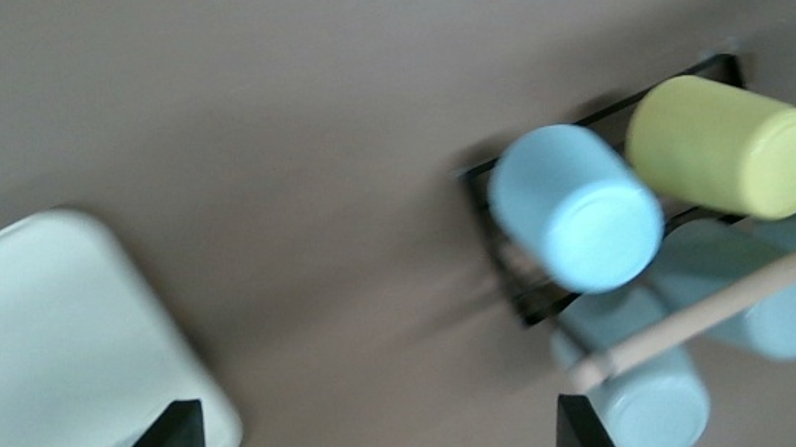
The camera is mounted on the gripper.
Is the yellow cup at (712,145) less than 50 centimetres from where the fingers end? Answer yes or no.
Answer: yes
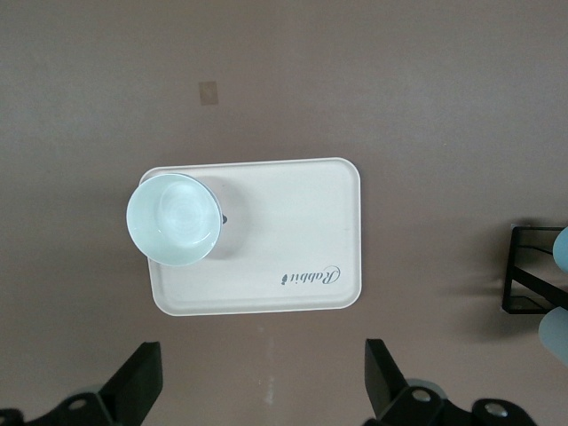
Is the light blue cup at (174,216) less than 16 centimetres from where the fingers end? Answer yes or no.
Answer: no
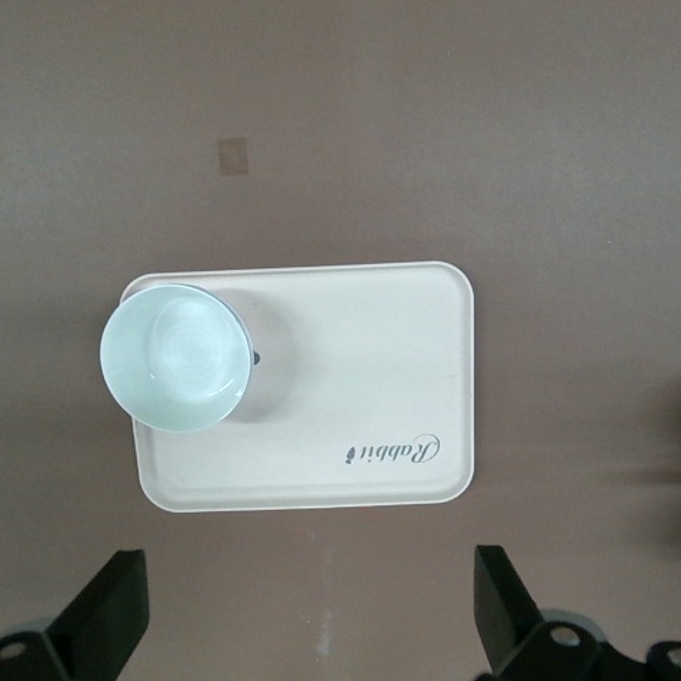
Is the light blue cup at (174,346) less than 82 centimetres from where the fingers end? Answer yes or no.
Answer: yes
